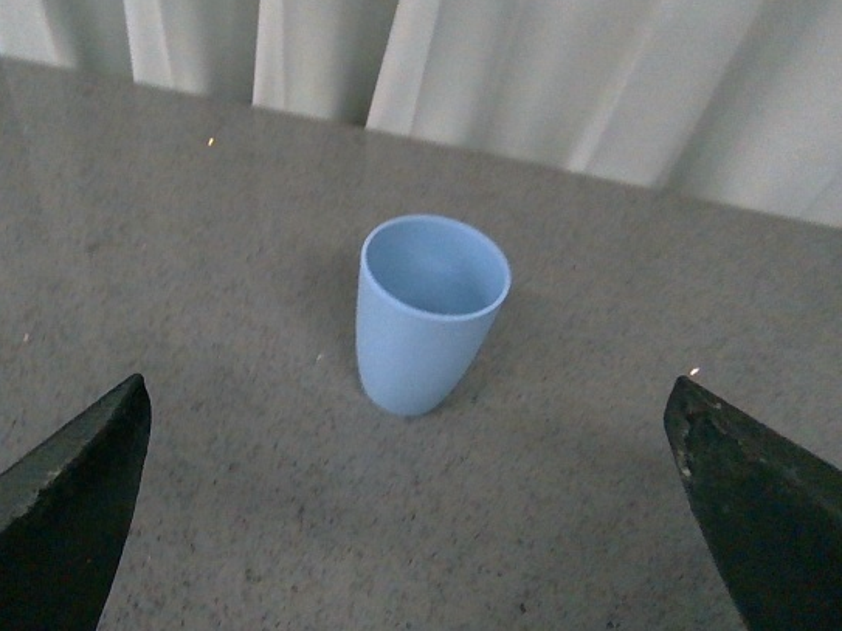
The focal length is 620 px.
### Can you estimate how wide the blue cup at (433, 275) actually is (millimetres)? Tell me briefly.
The real width of the blue cup at (433, 275) is roughly 70mm.

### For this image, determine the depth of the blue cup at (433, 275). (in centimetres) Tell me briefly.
The z-distance from the camera to the blue cup at (433, 275) is 37.7cm.

